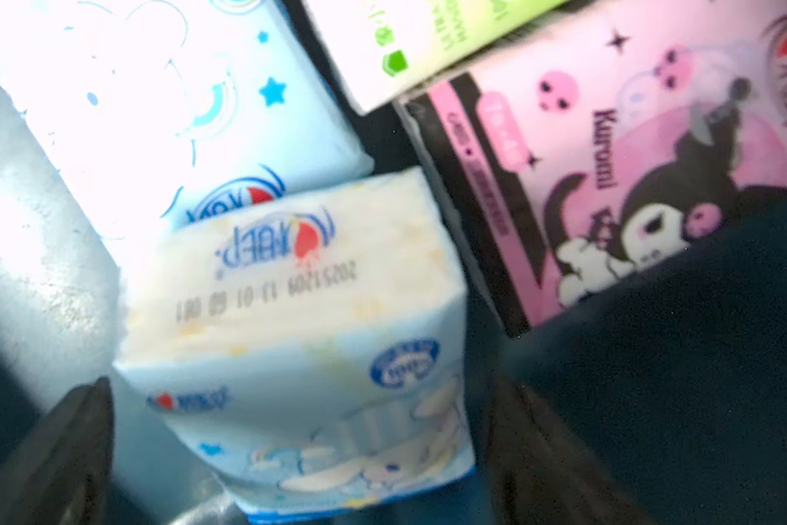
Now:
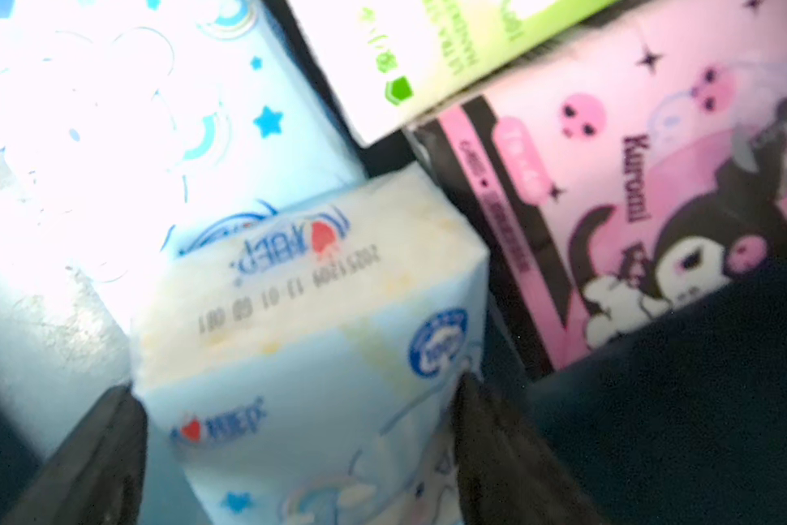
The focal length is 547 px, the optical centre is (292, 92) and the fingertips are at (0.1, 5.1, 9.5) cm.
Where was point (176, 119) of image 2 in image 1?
[186, 87]
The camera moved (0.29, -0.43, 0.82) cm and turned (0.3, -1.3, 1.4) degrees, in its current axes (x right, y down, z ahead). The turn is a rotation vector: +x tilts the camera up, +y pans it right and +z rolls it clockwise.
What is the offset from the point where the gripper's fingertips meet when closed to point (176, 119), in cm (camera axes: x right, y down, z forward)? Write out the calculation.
Match in image 1: (186, 87)
Lens distortion: small, but non-square pixels can throw off triangulation
Estimated depth: about 9.3 cm
Right of the camera = (x - centre x) * depth / focal length = (176 - 292) * 9.3 / 547 = -2.0 cm
Down from the camera = (y - centre y) * depth / focal length = (119 - 92) * 9.3 / 547 = 0.5 cm
Offset = (right, down, depth) - fingertips = (-2.0, 0.5, 9.3) - (0.1, 5.1, 9.5) = (-2.1, -4.6, -0.2) cm
Between the fingers? no
